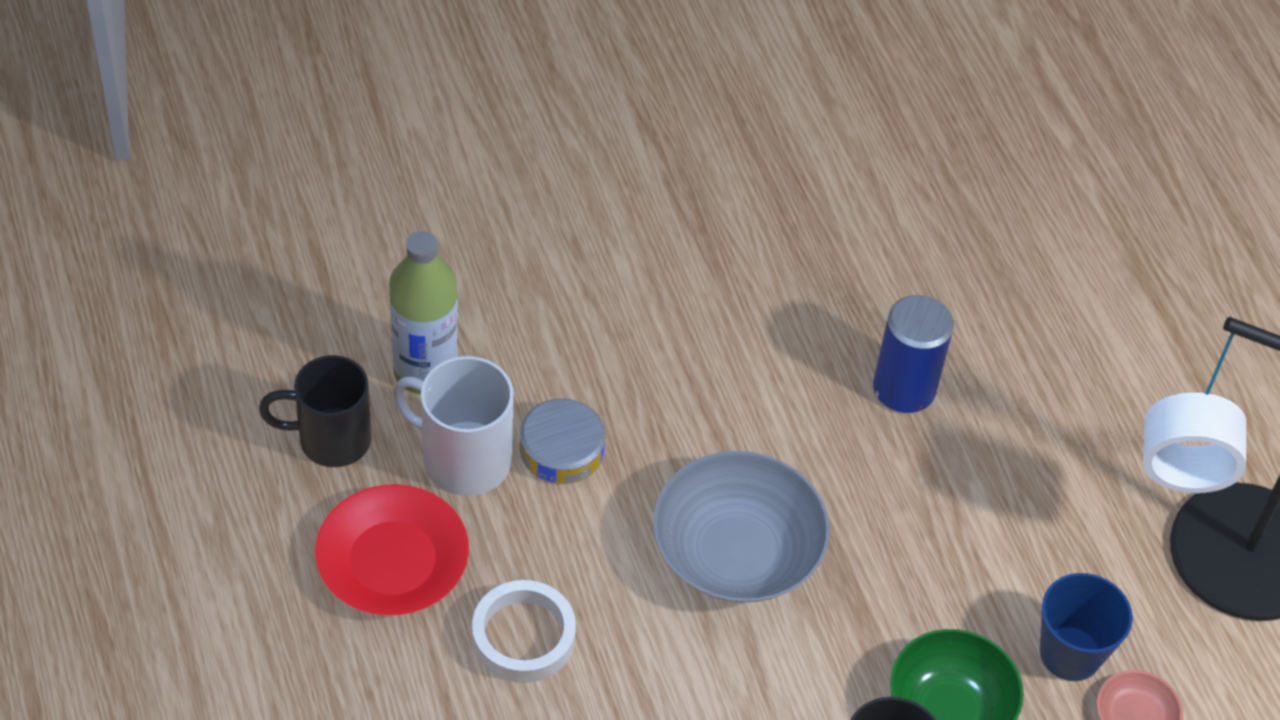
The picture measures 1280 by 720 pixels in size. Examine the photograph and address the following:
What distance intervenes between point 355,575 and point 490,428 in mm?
194

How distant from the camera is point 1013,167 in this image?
2.714 m

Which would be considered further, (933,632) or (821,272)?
(821,272)

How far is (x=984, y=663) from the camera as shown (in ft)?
7.626

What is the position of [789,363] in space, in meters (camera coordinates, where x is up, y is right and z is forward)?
(-0.004, 0.155, 2.541)

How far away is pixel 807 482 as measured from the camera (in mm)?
2401

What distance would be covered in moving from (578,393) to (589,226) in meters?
0.219

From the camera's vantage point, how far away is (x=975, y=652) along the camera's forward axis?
2.326 m

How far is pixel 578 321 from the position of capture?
2.558 meters

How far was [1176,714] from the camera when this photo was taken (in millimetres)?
2312

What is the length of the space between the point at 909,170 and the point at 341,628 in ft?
2.726

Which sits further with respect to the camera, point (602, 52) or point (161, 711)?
point (602, 52)

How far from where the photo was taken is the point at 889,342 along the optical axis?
2.439 metres

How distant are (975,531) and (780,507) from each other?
19.6 centimetres

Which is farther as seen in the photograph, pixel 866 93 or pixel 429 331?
pixel 866 93

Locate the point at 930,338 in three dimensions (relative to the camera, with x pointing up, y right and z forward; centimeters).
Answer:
(2.1, 28.6, 241.7)

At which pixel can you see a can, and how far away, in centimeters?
(913,353), 242.4 centimeters

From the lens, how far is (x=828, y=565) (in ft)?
7.878
